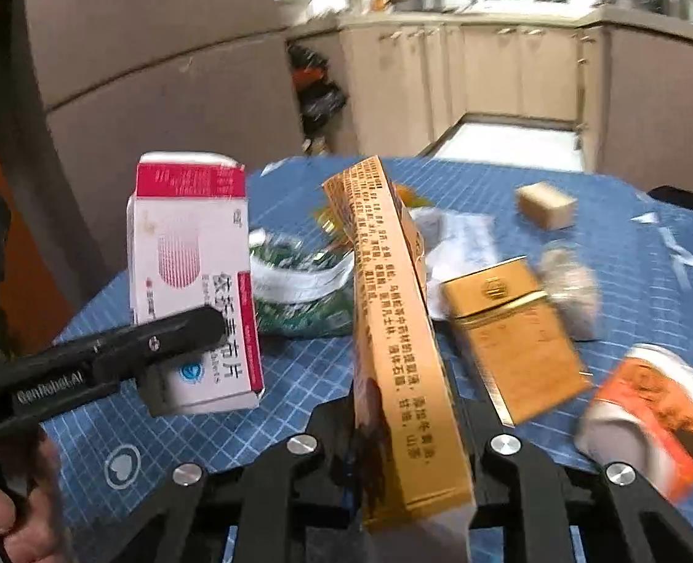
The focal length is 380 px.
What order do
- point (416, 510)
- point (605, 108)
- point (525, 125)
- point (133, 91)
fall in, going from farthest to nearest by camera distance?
point (525, 125), point (605, 108), point (133, 91), point (416, 510)

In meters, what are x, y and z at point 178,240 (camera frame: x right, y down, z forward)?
(-0.089, -0.021, 0.183)

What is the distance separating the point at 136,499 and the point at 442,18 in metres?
2.31

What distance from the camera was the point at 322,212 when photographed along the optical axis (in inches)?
16.58

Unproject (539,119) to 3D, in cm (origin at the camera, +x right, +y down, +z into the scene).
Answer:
(125.6, -110.8, 212.3)

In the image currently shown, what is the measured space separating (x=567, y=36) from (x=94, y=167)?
2468 mm

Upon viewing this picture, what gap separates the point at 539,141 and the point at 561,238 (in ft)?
6.78

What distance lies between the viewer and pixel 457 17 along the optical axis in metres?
1.90

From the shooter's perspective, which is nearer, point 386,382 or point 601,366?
point 386,382

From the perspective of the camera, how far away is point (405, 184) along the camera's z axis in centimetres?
44.3

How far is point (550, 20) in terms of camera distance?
166.5 centimetres

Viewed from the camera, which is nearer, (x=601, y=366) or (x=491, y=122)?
(x=601, y=366)

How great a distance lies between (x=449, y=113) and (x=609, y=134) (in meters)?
1.41

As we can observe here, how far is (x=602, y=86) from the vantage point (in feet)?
2.50

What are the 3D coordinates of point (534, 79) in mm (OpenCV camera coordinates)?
(1166, -1327, 1968)

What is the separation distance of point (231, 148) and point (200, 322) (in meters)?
0.66

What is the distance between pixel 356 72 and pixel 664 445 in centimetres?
133.5

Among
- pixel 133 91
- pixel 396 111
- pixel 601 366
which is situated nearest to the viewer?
pixel 601 366

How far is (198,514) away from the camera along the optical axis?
0.06 m

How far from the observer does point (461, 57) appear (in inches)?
83.04

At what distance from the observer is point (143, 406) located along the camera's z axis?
24.5 cm

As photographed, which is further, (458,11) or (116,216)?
(458,11)

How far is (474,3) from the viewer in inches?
85.90
